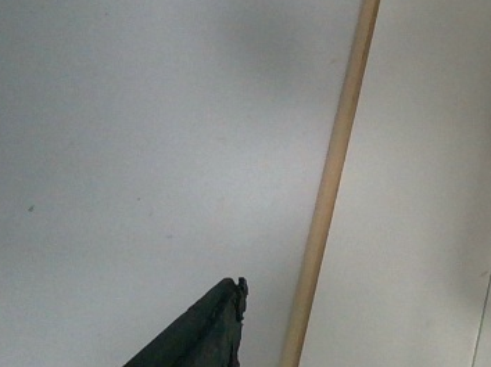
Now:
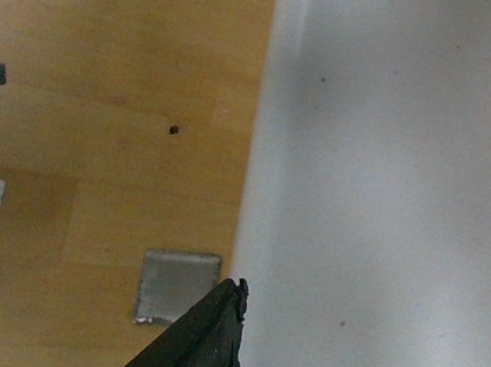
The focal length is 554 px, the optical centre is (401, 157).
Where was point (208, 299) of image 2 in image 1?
on the gripper
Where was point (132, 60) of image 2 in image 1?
out of view
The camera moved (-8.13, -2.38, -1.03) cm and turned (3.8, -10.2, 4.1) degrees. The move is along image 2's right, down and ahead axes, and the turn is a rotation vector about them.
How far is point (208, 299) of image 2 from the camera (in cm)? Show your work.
Same point in image 1: it moves with the camera, so can't triangulate
Estimated depth ≈ 9.2 cm
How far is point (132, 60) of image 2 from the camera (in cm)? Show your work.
Same point in image 1: out of view, so can't triangulate
Estimated depth ≈ 20.6 cm
